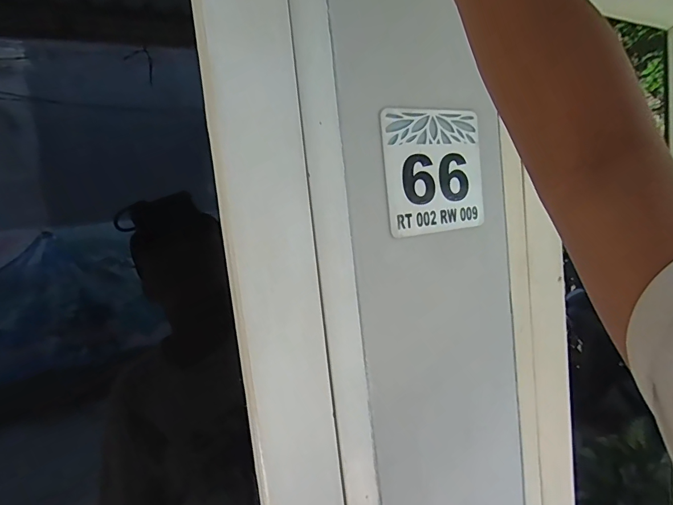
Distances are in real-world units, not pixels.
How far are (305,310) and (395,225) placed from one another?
0.15 m

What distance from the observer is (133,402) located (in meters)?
0.78

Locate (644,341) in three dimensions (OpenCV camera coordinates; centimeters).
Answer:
(15.6, 4.5, 19.4)

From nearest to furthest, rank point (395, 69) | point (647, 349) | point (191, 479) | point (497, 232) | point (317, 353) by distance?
point (647, 349) < point (317, 353) < point (497, 232) < point (395, 69) < point (191, 479)

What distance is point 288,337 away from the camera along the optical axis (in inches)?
16.36

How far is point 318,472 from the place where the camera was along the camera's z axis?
441mm

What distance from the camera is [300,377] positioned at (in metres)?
0.42

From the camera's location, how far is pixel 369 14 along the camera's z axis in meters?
0.66

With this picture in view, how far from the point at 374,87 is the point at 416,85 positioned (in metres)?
0.09

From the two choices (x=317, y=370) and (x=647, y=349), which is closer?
(x=647, y=349)

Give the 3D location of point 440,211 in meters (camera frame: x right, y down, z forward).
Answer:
(0.130, -0.051, 0.505)

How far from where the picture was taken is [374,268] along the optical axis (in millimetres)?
473

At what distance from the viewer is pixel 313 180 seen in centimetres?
43.5

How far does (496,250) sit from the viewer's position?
56.1cm

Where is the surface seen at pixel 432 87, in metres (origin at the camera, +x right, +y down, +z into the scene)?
(0.148, -0.254, 0.621)

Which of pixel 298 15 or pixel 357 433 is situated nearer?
pixel 298 15

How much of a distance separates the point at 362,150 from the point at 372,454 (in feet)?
1.15

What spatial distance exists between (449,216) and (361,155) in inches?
5.61

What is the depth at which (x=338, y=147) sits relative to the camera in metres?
0.45

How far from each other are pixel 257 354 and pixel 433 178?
28.7cm

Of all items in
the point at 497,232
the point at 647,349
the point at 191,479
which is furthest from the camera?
the point at 191,479

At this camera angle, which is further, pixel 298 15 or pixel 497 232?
pixel 497 232

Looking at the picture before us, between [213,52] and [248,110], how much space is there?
5.6 centimetres
